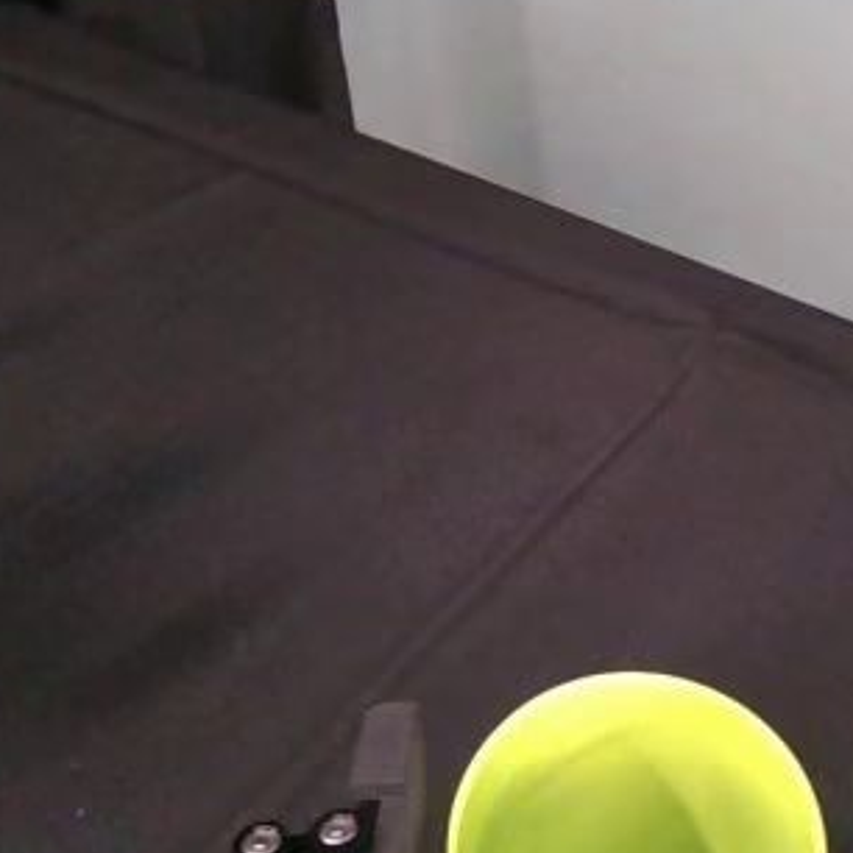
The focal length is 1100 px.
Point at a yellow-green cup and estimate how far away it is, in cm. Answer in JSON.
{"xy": [631, 820], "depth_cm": 23.4}
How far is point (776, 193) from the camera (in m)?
0.759
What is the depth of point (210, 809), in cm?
29.0
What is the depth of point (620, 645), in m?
0.328
